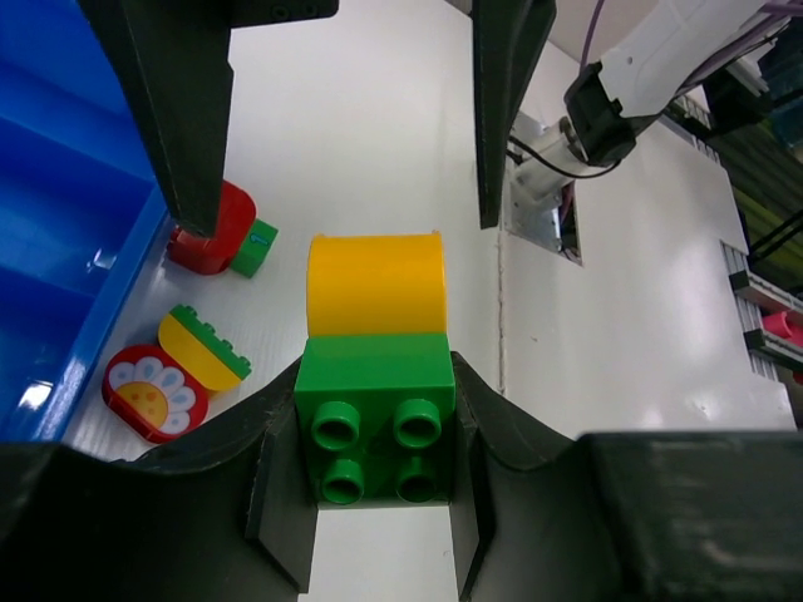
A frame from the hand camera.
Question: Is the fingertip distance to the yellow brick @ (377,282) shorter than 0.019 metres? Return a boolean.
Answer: False

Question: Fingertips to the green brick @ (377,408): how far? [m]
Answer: 0.046 metres, roughly.

